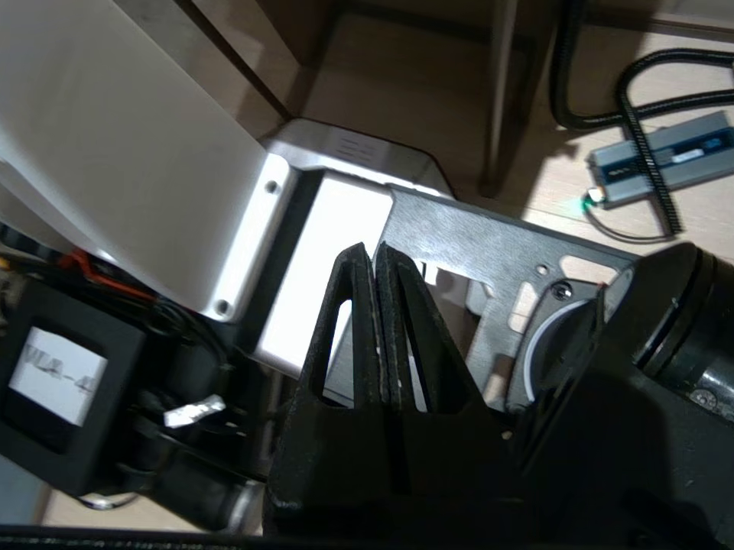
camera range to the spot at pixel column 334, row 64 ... 1059mm
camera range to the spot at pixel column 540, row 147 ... 942mm
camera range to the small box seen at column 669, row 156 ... 868mm
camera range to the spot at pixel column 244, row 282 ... 359mm
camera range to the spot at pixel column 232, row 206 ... 347mm
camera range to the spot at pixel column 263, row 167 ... 368mm
